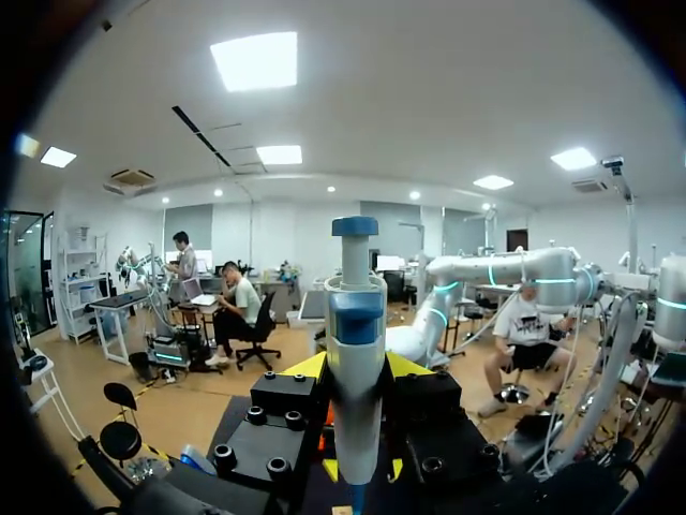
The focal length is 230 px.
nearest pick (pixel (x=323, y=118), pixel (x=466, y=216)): pixel (x=323, y=118)
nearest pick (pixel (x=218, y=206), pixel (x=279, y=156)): pixel (x=279, y=156)
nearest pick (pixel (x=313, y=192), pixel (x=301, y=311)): pixel (x=301, y=311)
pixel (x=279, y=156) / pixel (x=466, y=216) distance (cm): 563
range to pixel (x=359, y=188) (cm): 439
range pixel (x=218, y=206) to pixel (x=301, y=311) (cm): 444
